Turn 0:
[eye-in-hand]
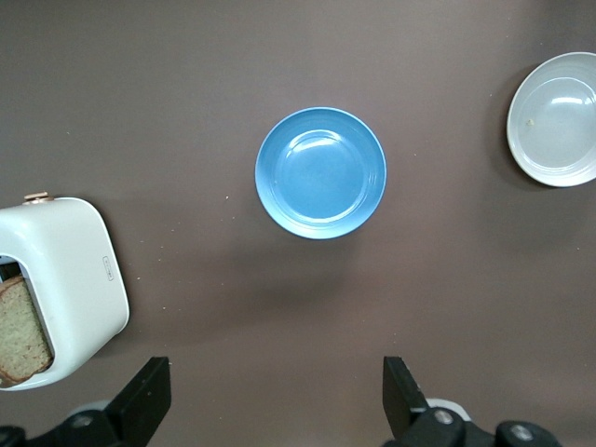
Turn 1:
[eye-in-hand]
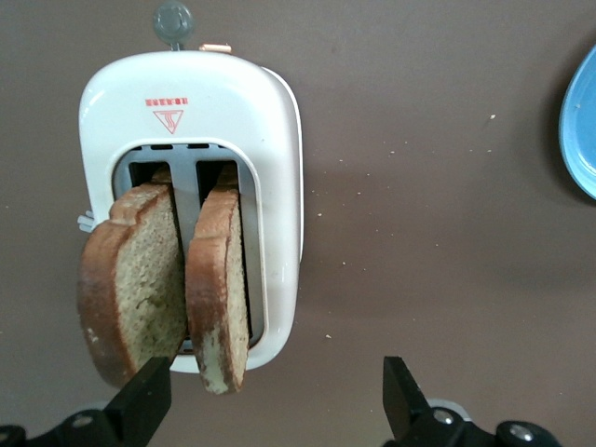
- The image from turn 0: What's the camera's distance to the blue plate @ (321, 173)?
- 22 inches
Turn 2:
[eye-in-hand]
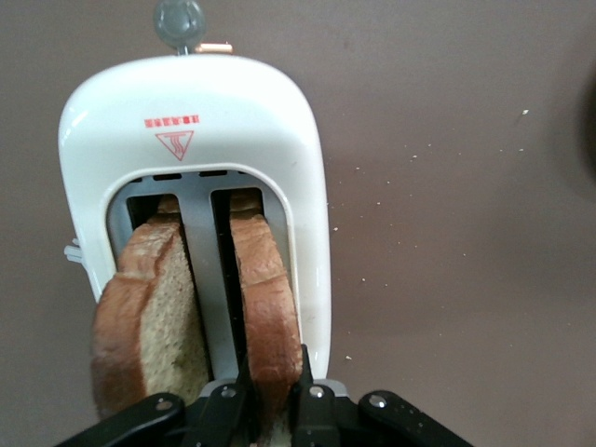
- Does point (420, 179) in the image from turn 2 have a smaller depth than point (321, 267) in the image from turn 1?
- yes
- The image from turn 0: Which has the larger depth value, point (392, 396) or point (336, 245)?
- point (336, 245)
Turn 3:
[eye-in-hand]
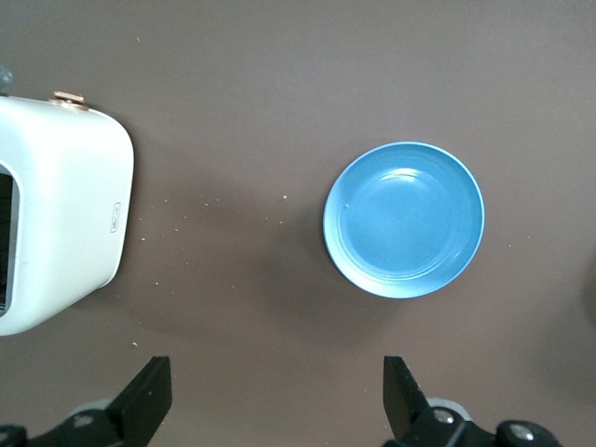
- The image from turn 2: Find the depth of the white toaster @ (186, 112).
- 6 inches
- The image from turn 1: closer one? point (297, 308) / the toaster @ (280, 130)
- the toaster @ (280, 130)
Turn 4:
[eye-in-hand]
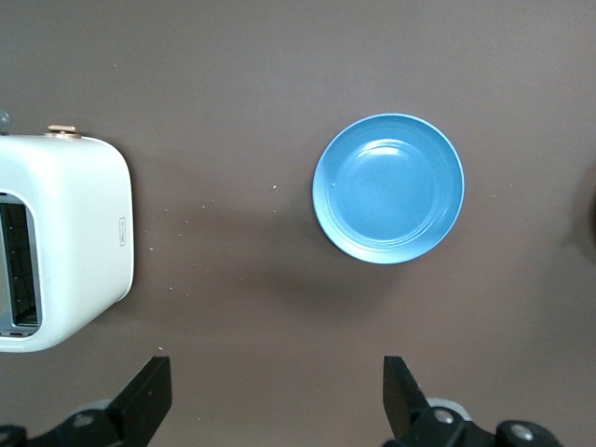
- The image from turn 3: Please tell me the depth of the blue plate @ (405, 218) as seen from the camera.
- 18 inches
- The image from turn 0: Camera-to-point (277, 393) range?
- 25 inches
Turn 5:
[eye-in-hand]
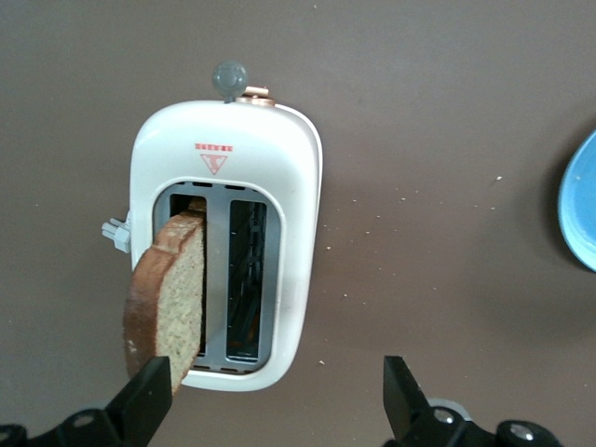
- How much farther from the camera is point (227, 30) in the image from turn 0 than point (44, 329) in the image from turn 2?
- 6 inches
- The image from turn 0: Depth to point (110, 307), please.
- 21 inches
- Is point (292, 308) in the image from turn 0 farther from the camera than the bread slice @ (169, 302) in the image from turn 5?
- yes
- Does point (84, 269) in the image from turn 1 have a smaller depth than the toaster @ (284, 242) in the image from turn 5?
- yes
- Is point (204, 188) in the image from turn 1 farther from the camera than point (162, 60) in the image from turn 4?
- no
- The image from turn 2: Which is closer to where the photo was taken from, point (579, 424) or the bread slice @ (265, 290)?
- the bread slice @ (265, 290)
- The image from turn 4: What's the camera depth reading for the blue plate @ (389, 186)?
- 19 inches
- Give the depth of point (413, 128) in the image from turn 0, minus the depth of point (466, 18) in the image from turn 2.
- 10 inches
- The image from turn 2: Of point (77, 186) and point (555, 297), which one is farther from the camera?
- point (555, 297)
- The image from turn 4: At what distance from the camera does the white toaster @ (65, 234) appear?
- 14 inches
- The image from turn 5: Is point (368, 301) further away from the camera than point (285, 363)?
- yes
